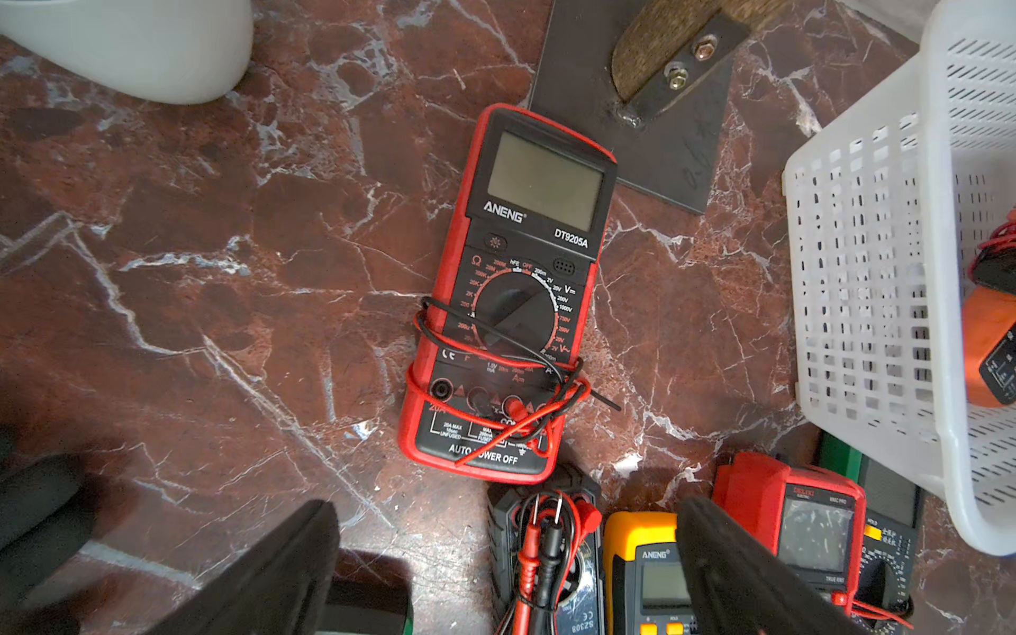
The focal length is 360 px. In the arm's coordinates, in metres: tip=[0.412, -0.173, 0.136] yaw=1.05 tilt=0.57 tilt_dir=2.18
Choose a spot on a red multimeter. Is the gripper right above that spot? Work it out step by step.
Red multimeter: pixel (516, 297)
Going straight down, the gripper lands at: (460, 430)
Offset right in the picture ≈ 0.030 m
Offset up in the picture ≈ 0.064 m
Picture right, in the arm's axes = (cos(yaw), sin(yaw)) = (cos(1.05), sin(1.05)) = (0.498, 0.867)
Picture up, in the arm's axes = (-sin(yaw), cos(yaw)) = (-0.867, 0.498)
Move = offset right · picture right + offset up · picture up = 0.030 · (0.498, 0.867) + 0.064 · (-0.867, 0.498) = (-0.041, 0.058) m
Goal = tip + move = (0.412, -0.173) + (-0.041, 0.058) = (0.371, -0.115) m
Distance to move = √((-0.041)² + 0.058²) = 0.071 m
Lined up (within 0.02 m)? 0.071 ≥ 0.02, so no
